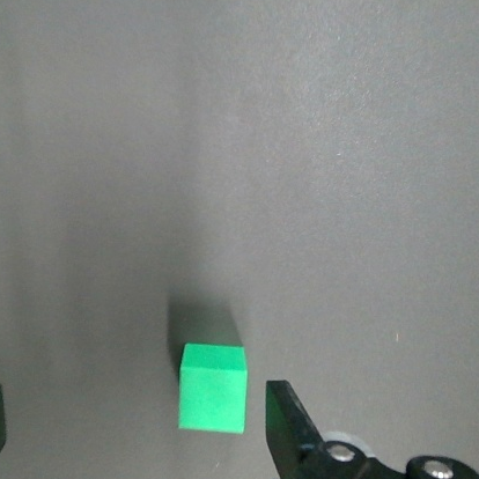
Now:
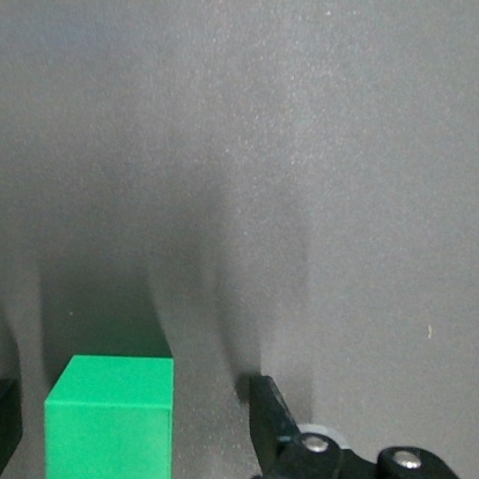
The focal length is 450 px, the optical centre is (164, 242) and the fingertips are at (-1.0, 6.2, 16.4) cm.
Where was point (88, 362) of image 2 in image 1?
[196, 347]
